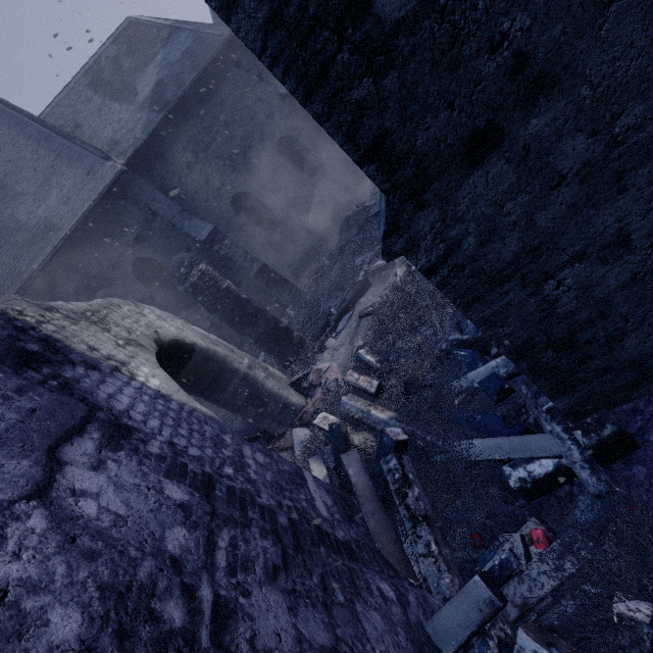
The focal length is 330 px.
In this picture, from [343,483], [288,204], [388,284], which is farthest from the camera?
[288,204]

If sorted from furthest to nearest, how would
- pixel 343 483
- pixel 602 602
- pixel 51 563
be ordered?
pixel 343 483
pixel 602 602
pixel 51 563

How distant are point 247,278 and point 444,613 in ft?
36.8

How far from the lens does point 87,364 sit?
2.55 metres

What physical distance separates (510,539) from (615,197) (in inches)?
92.6

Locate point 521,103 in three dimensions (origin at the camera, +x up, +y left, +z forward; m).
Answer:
(1.00, -0.88, 1.47)

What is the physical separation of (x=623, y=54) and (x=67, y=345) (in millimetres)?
3813

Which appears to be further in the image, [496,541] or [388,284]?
[388,284]

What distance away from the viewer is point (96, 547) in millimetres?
1266

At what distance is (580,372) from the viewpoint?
232 centimetres

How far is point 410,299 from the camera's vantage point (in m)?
5.34

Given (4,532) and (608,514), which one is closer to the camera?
(4,532)

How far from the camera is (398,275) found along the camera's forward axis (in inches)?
239

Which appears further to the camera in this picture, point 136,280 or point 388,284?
point 136,280

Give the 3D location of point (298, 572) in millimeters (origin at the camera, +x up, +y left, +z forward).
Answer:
(-1498, 171, 1984)

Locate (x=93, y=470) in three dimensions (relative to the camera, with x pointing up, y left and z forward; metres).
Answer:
(-0.73, 1.18, 1.65)

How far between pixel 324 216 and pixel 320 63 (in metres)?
12.4

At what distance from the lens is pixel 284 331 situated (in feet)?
26.1

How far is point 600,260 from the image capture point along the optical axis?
6.08 ft

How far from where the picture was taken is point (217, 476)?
2314 mm

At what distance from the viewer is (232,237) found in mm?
12211

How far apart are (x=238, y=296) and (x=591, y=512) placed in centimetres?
714

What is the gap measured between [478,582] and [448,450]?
1050 mm
